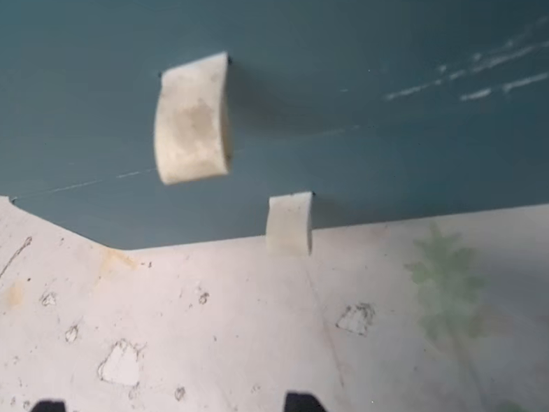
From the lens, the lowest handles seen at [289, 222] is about 150 mm away.
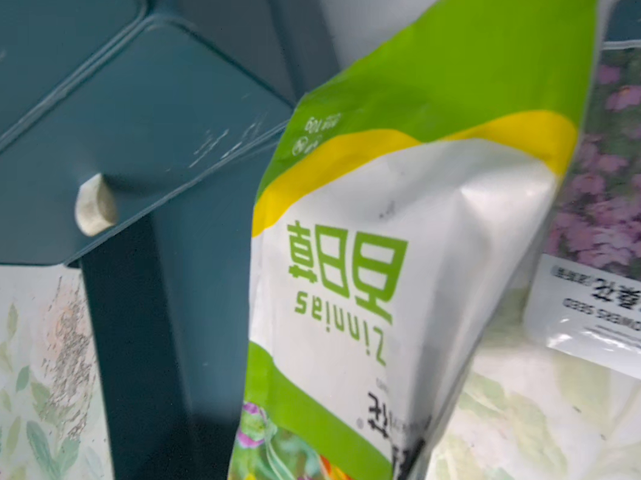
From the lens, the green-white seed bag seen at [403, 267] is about 92 mm away.
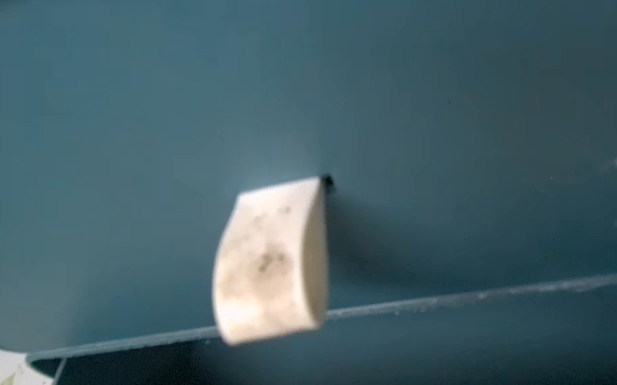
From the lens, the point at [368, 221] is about 71 mm away.
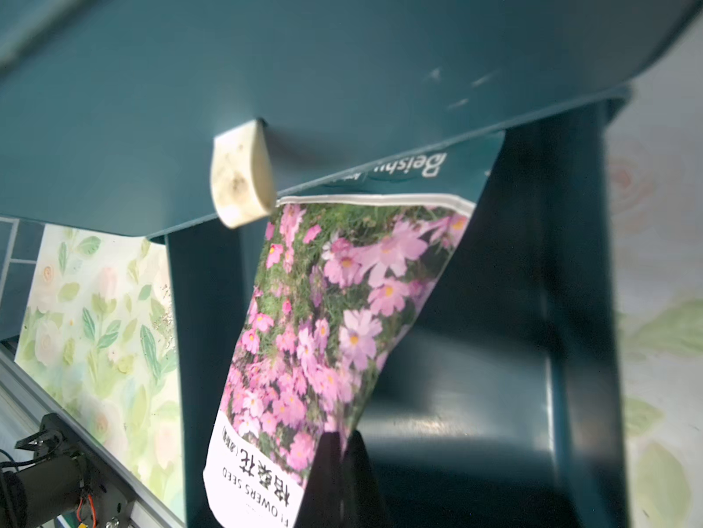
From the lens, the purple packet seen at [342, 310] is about 95 mm away.
